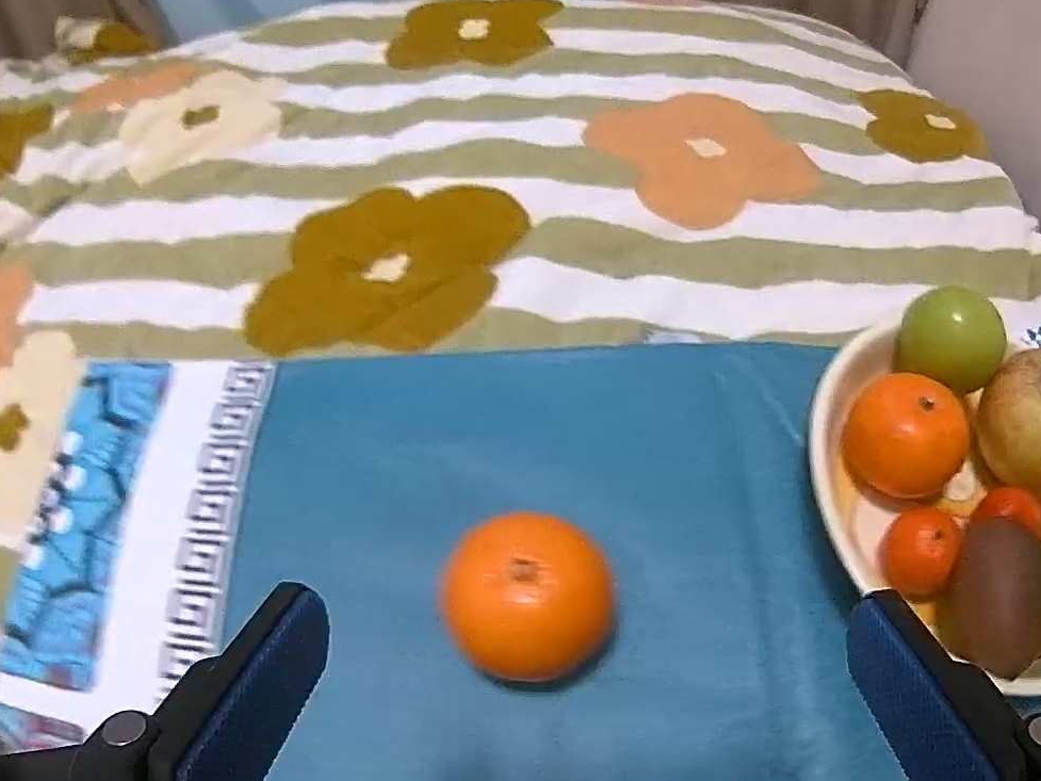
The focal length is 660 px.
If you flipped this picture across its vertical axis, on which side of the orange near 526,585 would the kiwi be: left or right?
left

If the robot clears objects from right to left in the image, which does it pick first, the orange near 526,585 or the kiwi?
the kiwi

